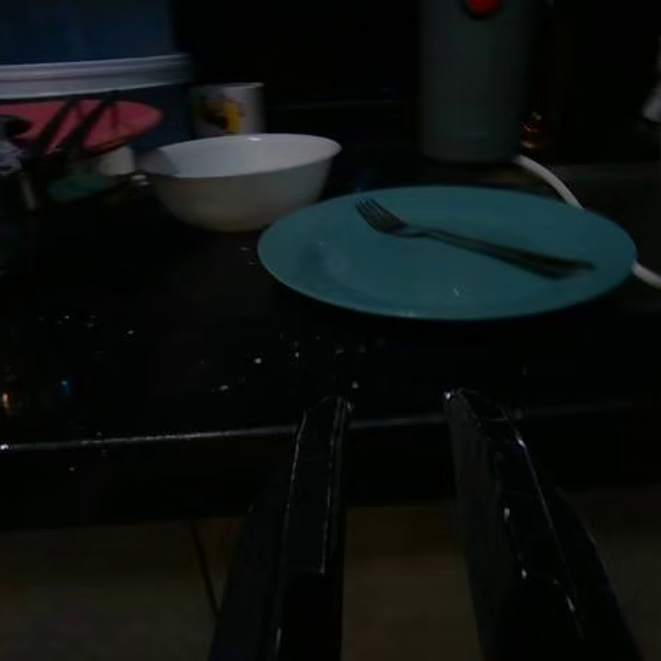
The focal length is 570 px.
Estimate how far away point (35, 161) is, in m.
0.319
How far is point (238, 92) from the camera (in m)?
0.632
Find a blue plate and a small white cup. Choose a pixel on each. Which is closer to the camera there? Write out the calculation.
Blue plate: pixel (320, 251), depth ≈ 36.7 cm
Small white cup: pixel (225, 109), depth ≈ 63.4 cm
Compare the depths: 36.7 < 63.4
Closer to the camera: blue plate
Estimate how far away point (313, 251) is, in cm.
36.3
